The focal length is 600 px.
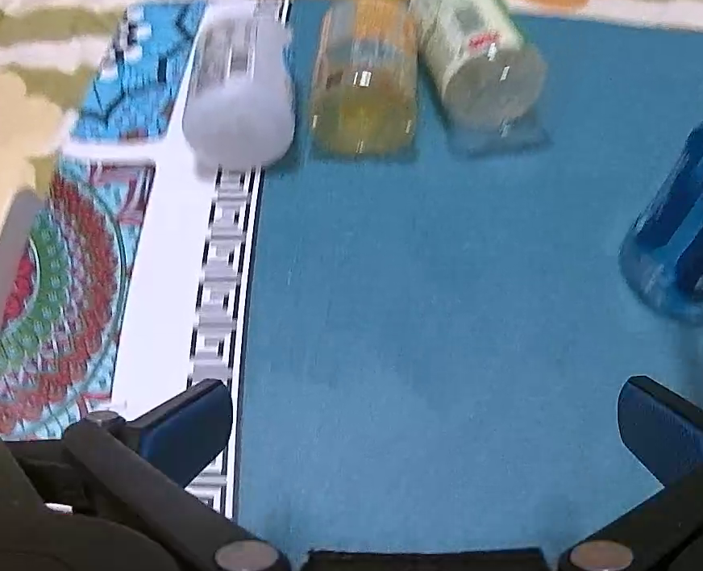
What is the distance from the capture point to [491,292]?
0.296 meters

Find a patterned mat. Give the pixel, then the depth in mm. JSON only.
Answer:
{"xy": [65, 267], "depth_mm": 297}

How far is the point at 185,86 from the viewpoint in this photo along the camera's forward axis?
0.368 m

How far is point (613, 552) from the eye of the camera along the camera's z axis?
0.061 m

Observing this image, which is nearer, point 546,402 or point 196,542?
point 196,542

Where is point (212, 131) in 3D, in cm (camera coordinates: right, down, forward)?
(-7.3, -7.9, 30.0)

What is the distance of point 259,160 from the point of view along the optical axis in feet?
1.058

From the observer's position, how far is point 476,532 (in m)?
0.240

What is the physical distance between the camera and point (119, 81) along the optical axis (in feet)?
1.209

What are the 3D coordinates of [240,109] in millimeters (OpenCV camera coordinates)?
(-58, -88, 293)

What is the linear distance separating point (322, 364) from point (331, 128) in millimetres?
126

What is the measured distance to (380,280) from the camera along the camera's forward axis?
11.82 inches

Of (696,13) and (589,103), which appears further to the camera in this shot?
(696,13)

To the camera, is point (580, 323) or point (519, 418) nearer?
point (519, 418)

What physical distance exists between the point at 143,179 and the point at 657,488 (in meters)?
0.316

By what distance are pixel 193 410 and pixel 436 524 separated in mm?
154

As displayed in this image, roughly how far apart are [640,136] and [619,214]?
71 mm

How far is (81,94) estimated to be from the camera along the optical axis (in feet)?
2.077

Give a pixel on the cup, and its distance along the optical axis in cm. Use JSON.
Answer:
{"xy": [700, 223], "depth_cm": 23.0}
